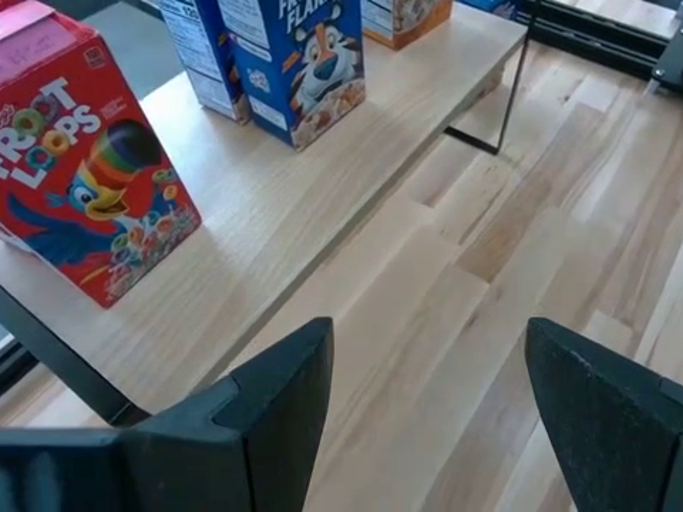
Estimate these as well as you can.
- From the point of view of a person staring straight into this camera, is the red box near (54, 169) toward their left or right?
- Right
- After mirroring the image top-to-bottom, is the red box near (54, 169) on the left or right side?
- Left
